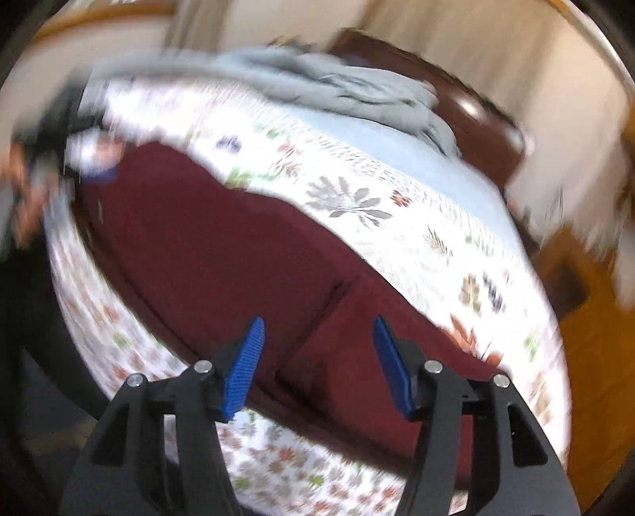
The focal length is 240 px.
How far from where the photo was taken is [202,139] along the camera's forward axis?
1.310 ft

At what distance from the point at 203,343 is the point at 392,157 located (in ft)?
2.614

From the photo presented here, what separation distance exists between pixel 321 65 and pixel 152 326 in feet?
4.101

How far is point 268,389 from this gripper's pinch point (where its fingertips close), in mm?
81

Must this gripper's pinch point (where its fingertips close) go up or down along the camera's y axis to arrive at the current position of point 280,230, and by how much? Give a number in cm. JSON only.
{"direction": "up", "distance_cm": 7.1}

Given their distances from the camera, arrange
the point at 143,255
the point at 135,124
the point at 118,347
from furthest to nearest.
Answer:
the point at 135,124
the point at 143,255
the point at 118,347

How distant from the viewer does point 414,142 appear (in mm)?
1063

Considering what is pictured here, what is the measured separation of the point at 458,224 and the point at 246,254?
0.520m

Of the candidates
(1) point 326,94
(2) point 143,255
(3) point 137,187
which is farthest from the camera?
(1) point 326,94

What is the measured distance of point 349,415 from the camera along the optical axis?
160 millimetres

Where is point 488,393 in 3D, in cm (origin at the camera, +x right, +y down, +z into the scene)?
(5.7, 4.4, 5.8)

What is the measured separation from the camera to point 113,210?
19.8cm

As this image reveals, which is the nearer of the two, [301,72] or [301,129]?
[301,129]

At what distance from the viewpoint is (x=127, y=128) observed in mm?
329

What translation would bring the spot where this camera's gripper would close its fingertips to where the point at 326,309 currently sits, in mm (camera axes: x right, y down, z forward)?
(6, 8, 91)

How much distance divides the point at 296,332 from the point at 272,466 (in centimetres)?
11.5

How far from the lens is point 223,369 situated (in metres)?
0.075

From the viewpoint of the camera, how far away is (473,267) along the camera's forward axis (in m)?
0.408

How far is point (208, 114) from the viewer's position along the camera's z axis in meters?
0.494

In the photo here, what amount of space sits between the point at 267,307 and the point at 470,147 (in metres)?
1.872

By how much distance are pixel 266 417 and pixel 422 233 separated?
39.1 centimetres

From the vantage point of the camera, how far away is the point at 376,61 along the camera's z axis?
1372mm

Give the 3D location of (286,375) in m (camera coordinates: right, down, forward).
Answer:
(-0.024, 0.087, 0.169)

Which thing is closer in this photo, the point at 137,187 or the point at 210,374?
the point at 210,374

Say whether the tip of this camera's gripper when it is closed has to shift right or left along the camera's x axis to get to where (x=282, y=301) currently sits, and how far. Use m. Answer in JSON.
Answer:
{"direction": "left", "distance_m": 0.033}

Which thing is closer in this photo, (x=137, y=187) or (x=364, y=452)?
(x=364, y=452)

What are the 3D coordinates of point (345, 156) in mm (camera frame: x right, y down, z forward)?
(72, -278, 605)
